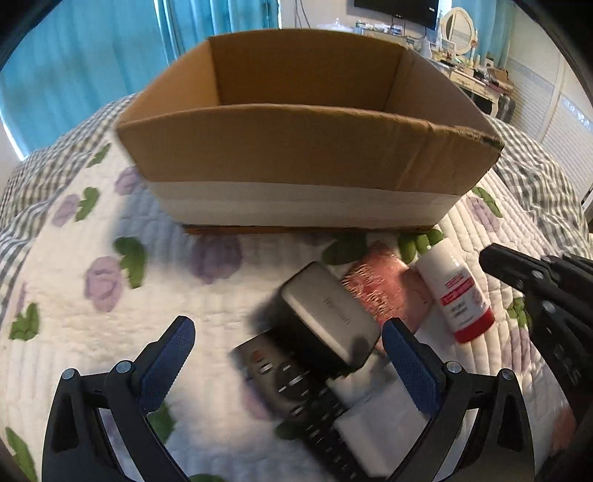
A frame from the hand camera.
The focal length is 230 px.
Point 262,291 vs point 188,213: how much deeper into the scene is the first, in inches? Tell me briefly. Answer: Around 0.9 in, I think.
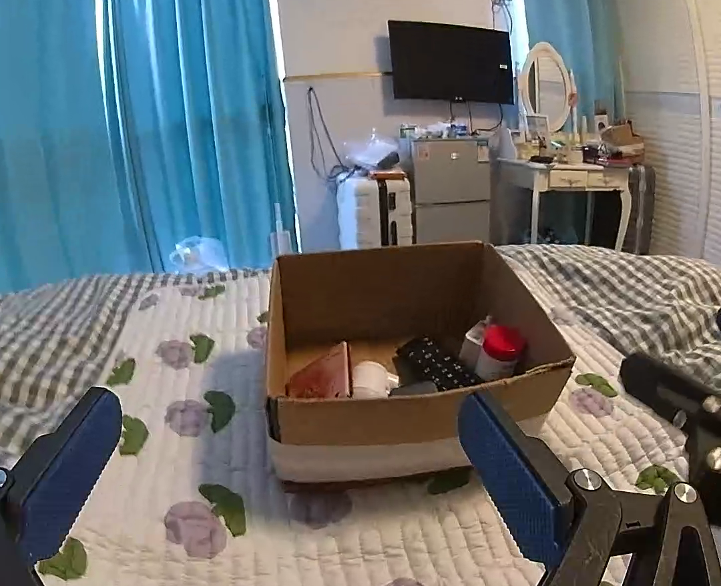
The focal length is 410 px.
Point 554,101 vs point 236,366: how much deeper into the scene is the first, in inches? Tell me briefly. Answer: Around 61.9 in, I think.
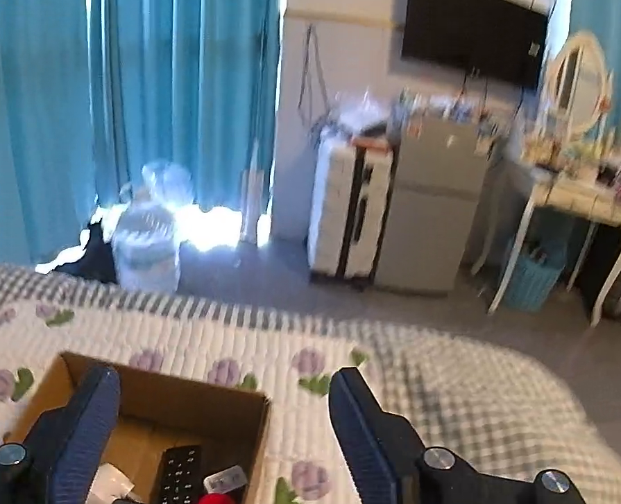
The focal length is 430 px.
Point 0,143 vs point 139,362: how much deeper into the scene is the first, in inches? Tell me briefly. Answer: Around 26.8 in, I think.
